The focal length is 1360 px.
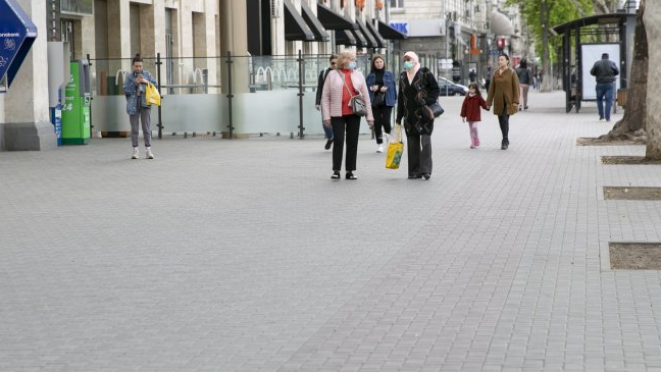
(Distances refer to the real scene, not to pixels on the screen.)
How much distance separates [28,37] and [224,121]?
23.5 ft

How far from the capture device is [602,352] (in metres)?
6.86

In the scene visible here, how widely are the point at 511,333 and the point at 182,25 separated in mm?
30142

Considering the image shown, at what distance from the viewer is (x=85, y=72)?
27.5 meters

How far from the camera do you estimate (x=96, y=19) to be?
3188 centimetres

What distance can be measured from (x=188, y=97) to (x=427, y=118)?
12.9m

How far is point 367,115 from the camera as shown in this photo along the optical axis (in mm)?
17999

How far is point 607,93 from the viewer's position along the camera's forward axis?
35.8 m

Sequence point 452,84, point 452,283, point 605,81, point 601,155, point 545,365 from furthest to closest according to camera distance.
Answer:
point 452,84
point 605,81
point 601,155
point 452,283
point 545,365

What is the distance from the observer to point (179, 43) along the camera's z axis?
3659cm

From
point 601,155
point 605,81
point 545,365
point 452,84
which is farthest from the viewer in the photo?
point 452,84

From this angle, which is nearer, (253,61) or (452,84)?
(253,61)

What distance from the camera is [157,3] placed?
34.7 metres

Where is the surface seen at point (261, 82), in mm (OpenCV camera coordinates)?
(-1512, -2285, 29762)

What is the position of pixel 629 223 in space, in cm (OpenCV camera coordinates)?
(277, 35, 1255)

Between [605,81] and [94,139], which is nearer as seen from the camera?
[94,139]

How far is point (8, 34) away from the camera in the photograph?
23387 mm

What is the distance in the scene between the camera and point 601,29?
43.9 m

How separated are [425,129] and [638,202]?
13.3 ft

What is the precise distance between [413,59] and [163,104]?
41.9 ft

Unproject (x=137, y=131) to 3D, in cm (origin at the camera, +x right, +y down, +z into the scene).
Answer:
(-321, -90, 2250)

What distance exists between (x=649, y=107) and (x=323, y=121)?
470 centimetres

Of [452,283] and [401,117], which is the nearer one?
[452,283]
